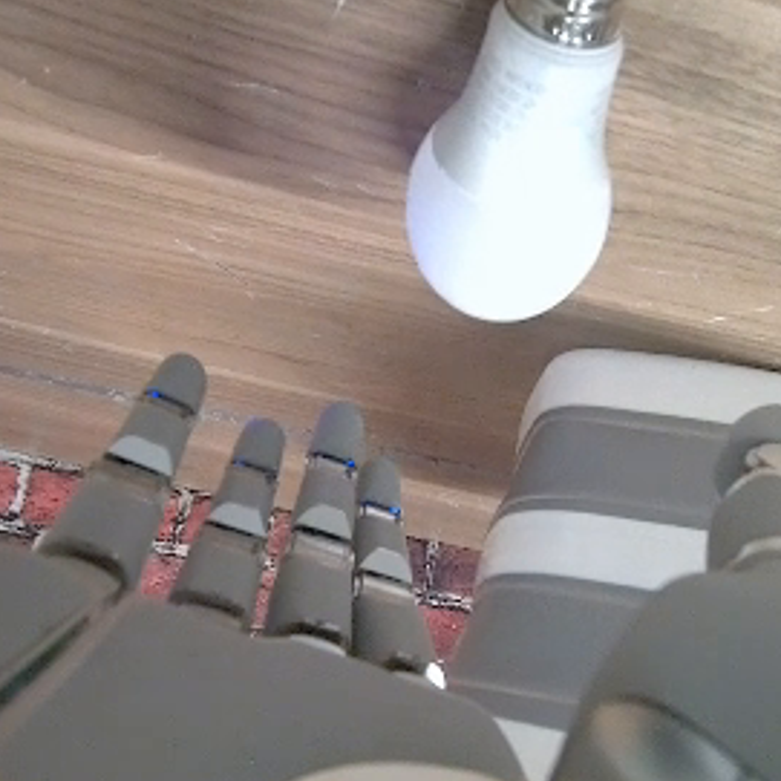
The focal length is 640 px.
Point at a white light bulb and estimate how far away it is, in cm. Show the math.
Location: (520, 162)
Edges: (436, 121), (606, 137)
Span in pixels = √((606 − 436)² + (137 − 121)²) = 171 px
Real span ≈ 4.3 cm
Depth = focal length × real span ÷ span in pixels = 640 × 4.3 ÷ 171 = 16.1 cm
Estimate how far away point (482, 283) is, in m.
0.181
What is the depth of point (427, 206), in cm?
17.7
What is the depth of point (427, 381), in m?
0.375
